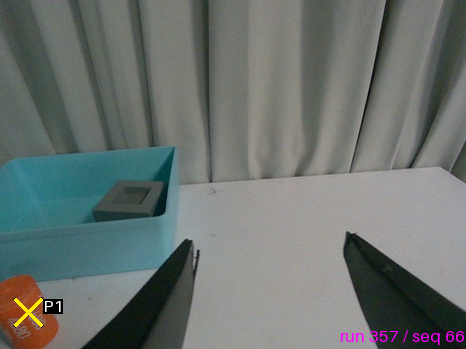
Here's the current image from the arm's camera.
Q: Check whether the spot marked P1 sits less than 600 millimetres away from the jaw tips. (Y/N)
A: Y
